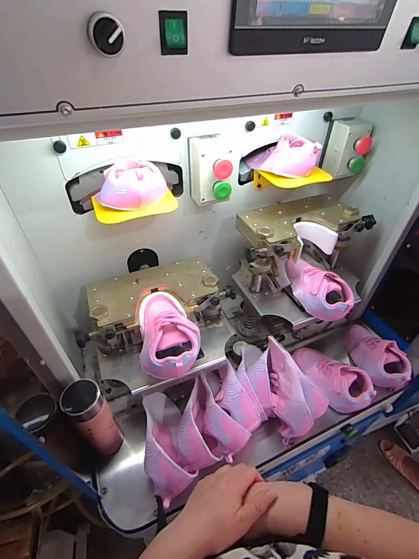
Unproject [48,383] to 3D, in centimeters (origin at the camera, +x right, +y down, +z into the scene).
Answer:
(-28.0, 18.0, 49.3)

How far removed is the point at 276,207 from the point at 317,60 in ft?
1.32

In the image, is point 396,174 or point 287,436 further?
point 396,174

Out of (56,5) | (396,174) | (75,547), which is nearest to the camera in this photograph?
(56,5)

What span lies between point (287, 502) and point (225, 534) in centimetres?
9.0

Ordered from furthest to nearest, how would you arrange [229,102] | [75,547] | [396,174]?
1. [75,547]
2. [396,174]
3. [229,102]

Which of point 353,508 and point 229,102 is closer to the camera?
point 229,102

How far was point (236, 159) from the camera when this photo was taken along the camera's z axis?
651 millimetres

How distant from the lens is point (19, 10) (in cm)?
21.7

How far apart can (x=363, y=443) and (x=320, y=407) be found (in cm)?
104.6

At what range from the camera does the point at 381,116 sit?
27.14 inches

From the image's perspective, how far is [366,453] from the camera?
135.3cm

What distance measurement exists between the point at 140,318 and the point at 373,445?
1.41m

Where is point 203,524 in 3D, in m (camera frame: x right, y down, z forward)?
(-0.007, 0.302, 0.348)

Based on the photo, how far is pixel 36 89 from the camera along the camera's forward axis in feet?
0.82

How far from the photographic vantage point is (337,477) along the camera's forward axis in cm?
127.9

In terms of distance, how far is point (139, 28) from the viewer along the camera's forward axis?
249 mm

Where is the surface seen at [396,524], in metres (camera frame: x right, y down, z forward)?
(0.229, 0.300, 0.346)

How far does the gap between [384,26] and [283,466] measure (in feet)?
2.72

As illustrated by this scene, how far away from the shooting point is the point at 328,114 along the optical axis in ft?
2.23

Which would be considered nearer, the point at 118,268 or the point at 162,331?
the point at 162,331

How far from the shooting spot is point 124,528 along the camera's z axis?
0.53 meters

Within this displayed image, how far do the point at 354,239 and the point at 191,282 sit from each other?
0.53 metres
